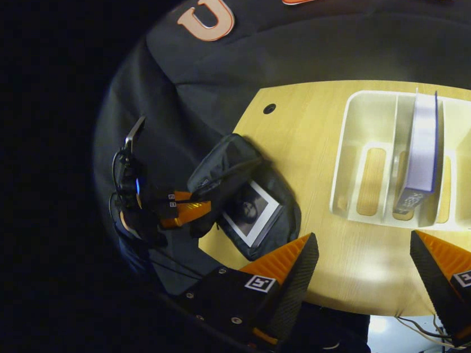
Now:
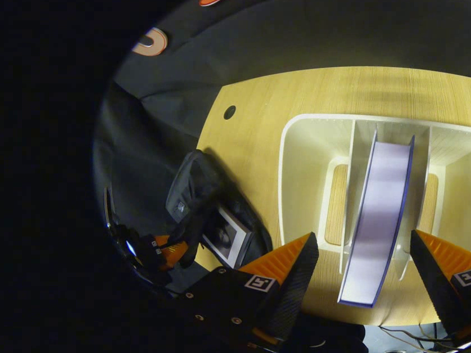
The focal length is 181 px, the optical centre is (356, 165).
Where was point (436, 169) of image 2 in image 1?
[449, 151]
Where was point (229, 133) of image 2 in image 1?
[268, 125]
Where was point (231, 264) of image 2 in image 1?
[249, 243]
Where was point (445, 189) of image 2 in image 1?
[456, 167]
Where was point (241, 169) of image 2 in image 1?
[278, 154]
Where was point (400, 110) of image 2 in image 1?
hidden
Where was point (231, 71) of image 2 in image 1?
[277, 72]
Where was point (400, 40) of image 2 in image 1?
[418, 60]
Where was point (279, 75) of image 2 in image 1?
[317, 83]
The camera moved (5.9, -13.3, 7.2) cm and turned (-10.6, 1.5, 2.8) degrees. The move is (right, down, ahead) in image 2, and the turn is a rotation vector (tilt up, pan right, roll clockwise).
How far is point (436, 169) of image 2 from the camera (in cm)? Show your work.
In image 1: (449, 151)
Lens distortion: too large to triangulate
Depth ~ 33.6 cm
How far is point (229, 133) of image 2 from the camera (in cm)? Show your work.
In image 1: (268, 125)
Lens distortion: too large to triangulate
Depth ~ 45.4 cm
